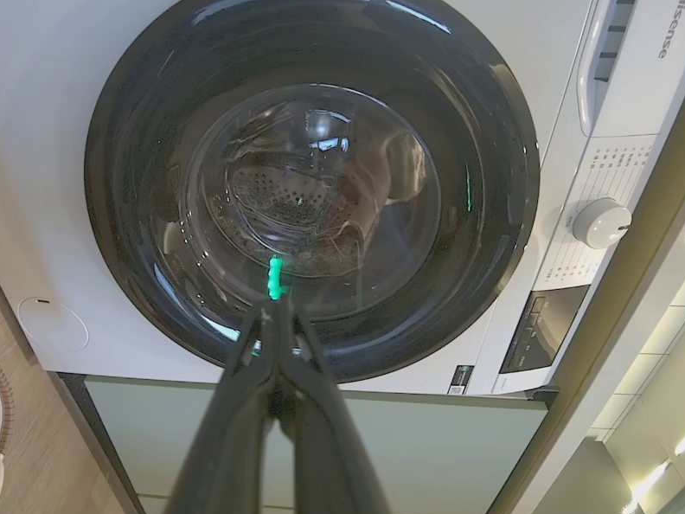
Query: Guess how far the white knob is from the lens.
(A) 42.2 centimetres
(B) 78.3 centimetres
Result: (A) 42.2 centimetres
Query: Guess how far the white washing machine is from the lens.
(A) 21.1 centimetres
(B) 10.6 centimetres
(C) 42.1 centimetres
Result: (C) 42.1 centimetres
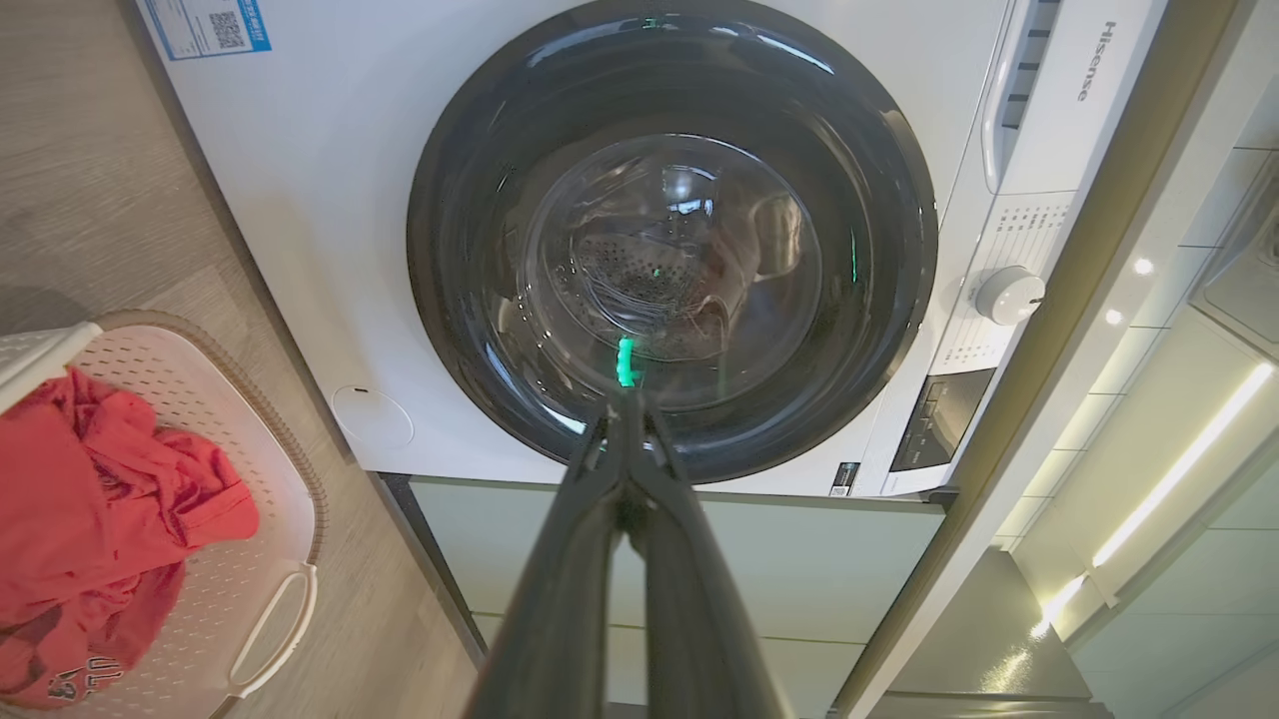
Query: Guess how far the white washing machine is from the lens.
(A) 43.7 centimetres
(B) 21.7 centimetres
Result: (A) 43.7 centimetres
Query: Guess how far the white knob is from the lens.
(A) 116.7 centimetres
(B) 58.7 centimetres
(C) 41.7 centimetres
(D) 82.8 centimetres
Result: (C) 41.7 centimetres
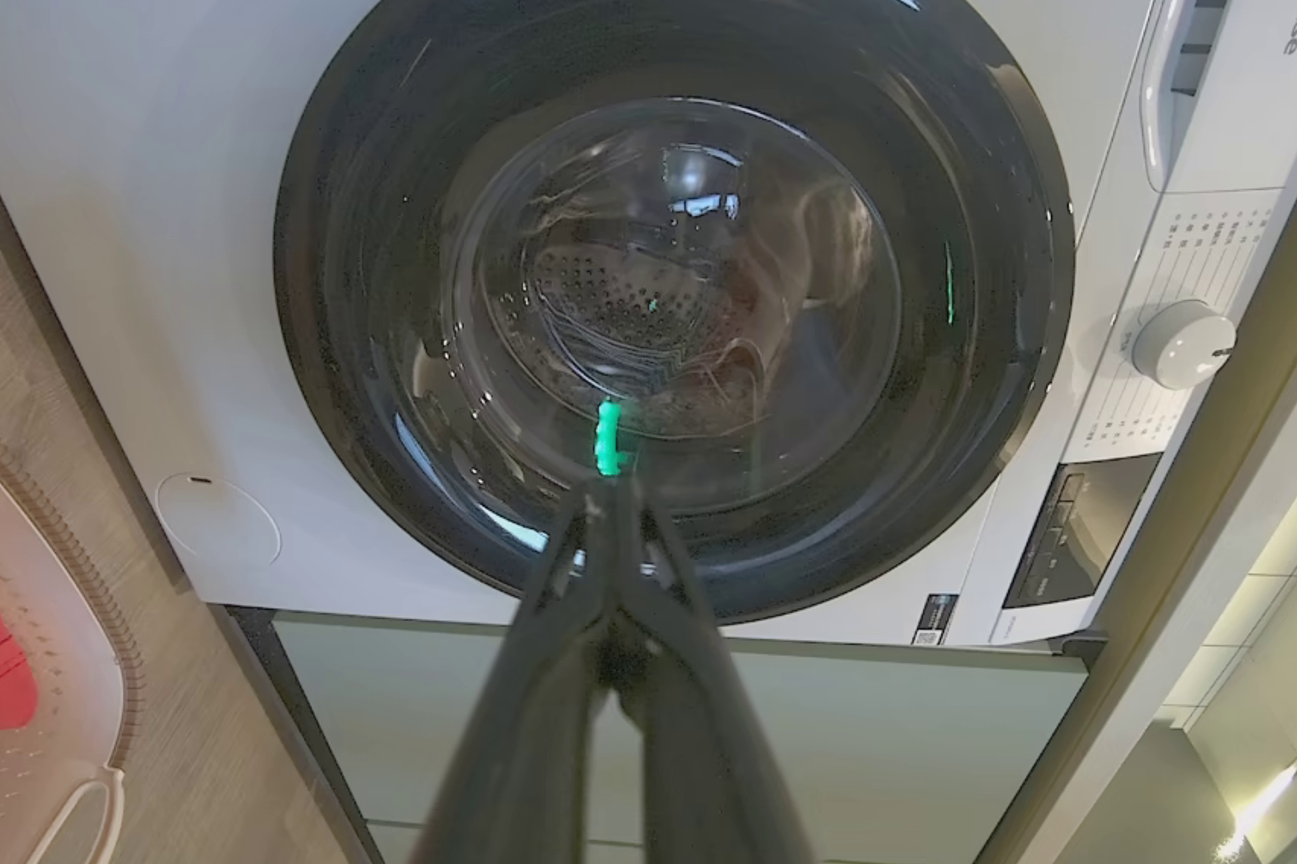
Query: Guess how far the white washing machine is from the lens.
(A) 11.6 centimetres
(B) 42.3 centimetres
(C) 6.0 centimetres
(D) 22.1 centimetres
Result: (B) 42.3 centimetres
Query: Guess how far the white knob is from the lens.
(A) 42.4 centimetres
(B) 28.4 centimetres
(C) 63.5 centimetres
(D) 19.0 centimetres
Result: (A) 42.4 centimetres
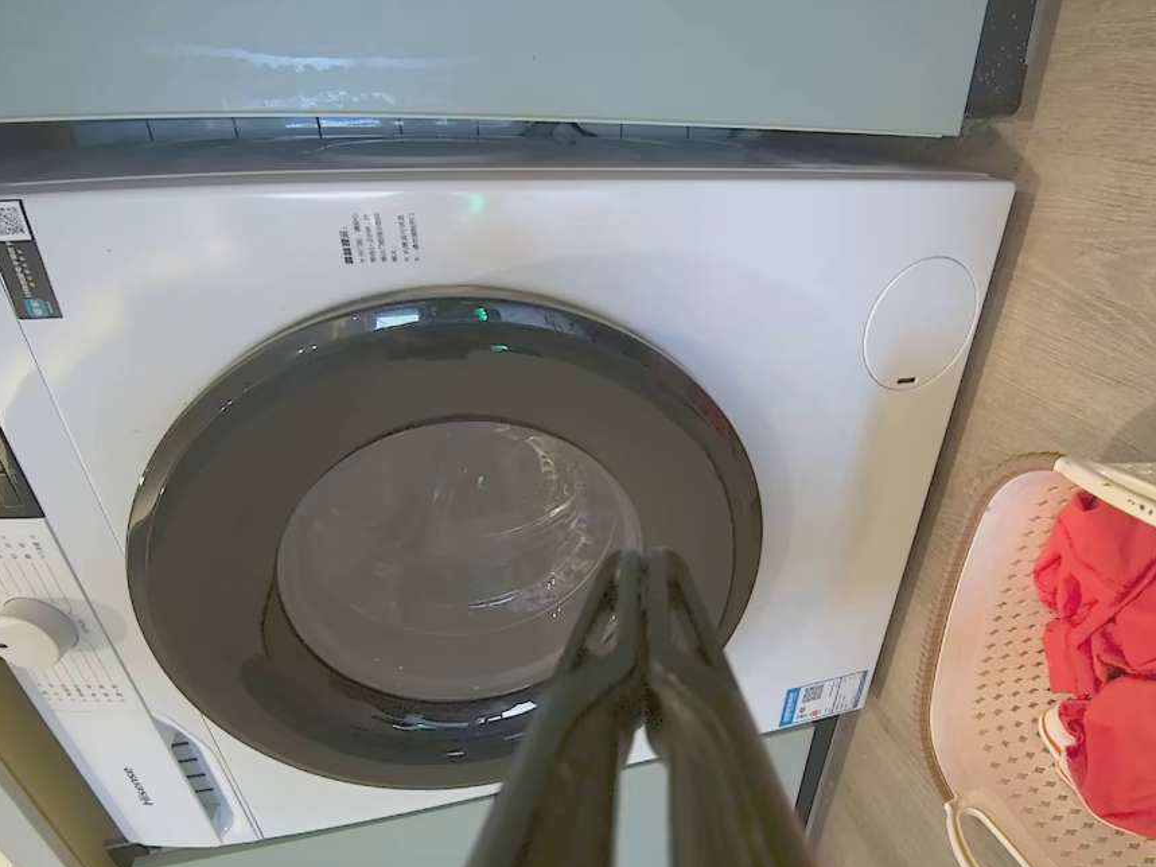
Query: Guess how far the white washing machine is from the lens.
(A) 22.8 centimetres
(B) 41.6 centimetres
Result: (B) 41.6 centimetres
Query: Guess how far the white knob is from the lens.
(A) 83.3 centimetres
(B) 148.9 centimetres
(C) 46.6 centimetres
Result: (C) 46.6 centimetres
